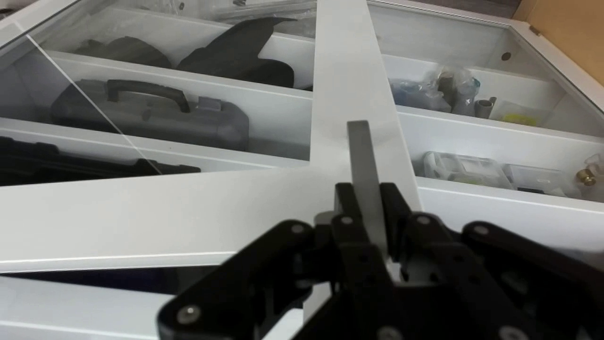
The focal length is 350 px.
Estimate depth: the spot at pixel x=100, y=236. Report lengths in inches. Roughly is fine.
Around 7 inches.

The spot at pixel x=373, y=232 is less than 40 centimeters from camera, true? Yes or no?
Yes

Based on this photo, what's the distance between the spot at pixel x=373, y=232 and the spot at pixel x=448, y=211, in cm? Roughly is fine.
approx 45 centimeters

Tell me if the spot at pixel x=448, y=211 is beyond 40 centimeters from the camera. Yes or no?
Yes

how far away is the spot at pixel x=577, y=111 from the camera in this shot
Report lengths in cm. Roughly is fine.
It's roughly 80 centimeters from the lens.

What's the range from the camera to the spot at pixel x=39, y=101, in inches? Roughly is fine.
26 inches.

